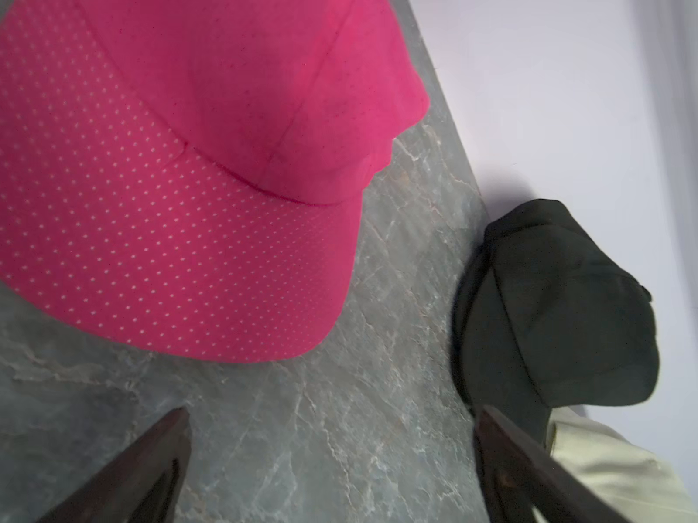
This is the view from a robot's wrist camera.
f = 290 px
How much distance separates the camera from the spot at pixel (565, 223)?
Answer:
~32 cm
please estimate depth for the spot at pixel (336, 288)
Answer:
~17 cm
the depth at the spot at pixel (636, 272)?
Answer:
~39 cm
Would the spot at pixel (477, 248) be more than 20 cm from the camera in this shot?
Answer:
Yep
